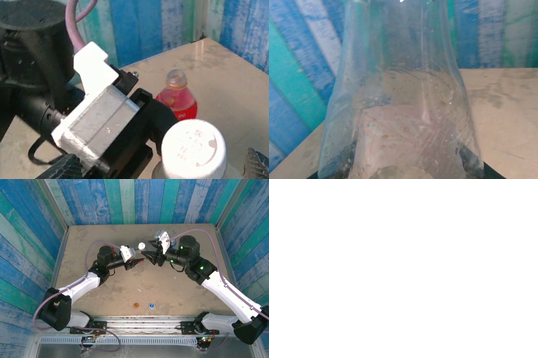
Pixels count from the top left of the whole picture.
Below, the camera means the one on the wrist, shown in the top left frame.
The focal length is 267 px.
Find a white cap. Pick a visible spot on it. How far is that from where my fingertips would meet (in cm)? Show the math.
Where the fingertips would meet: pixel (162, 166), depth: about 9.6 cm
White cap: pixel (192, 153), depth: about 11.9 cm
Ahead = object depth - fingertip depth = 11.9 - 9.6 = 2.3 cm
Right of the fingertips: about 1.4 cm
Down from the fingertips: about 0.2 cm
Straight-line distance = sqrt(ahead^2 + right^2 + down^2) = sqrt(2.3^2 + 1.4^2 + 0.2^2) = 2.7 cm
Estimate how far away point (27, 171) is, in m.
0.517
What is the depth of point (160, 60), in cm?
80.5
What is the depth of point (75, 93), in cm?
22.8
